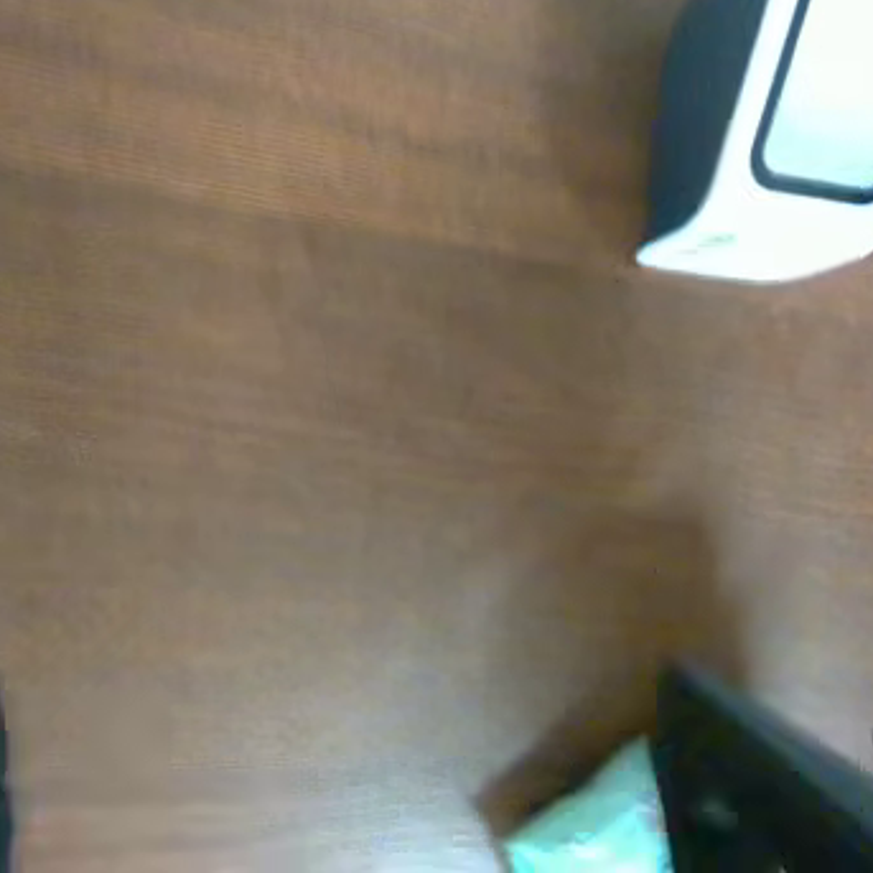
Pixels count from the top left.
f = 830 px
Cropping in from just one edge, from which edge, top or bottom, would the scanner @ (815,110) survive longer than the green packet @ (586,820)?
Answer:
bottom
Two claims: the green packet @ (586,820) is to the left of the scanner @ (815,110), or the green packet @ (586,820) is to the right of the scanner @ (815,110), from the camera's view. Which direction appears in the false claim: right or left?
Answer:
right
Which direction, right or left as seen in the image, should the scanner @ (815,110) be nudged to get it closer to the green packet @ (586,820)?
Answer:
left
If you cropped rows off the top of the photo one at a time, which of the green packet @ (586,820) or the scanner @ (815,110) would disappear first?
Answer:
the scanner
